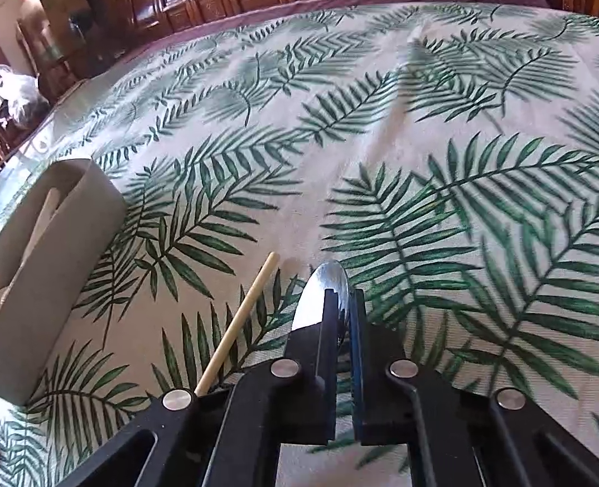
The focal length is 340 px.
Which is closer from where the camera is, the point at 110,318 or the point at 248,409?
the point at 248,409

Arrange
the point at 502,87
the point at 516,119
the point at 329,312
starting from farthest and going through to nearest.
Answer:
the point at 502,87, the point at 516,119, the point at 329,312

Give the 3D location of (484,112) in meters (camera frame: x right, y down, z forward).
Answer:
(0.128, -0.091, 0.202)

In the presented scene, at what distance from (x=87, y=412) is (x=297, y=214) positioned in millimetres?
182

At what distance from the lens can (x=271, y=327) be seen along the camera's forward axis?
0.161 meters

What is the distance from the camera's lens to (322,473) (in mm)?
114

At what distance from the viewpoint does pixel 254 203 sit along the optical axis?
0.213 meters

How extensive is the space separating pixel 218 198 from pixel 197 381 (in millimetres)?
121

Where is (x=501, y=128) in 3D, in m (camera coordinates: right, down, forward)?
(0.132, -0.075, 0.189)

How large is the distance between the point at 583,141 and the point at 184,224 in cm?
27.6

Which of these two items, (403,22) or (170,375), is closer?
(170,375)

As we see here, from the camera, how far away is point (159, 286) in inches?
7.94

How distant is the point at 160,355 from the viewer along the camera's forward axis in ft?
0.561

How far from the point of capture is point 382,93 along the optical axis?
0.817ft

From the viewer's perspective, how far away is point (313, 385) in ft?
0.261

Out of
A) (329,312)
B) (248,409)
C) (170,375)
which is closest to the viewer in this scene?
(248,409)

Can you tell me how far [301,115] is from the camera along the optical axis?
0.869ft

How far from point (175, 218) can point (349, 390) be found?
0.556 ft

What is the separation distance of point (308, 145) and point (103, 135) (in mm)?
350

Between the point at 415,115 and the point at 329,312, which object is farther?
the point at 415,115

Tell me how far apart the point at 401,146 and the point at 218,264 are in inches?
5.28

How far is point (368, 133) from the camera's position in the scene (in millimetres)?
224

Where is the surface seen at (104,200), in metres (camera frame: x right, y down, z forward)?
(-0.154, -0.030, 0.236)
